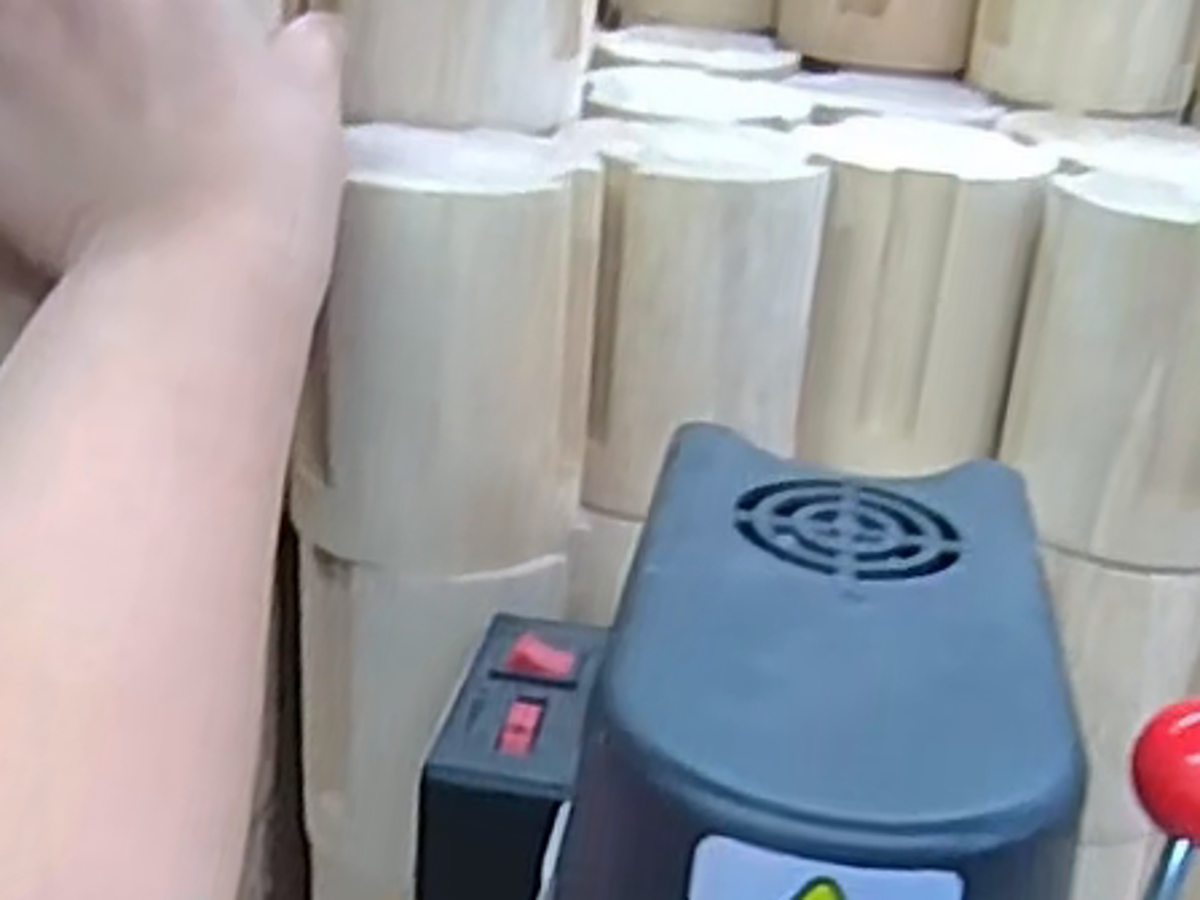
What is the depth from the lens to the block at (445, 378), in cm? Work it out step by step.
Opposite edges: (471, 131), (425, 572)
Actual size across the view ≈ 11.6 cm
Size in the image = √((471 − 425)² + (572 − 131)²) = 443 px
Focal length ≈ 1610 px
Depth = focal length × actual size ÷ size in the image = 1610 × 11.6 ÷ 443 = 42.2 cm
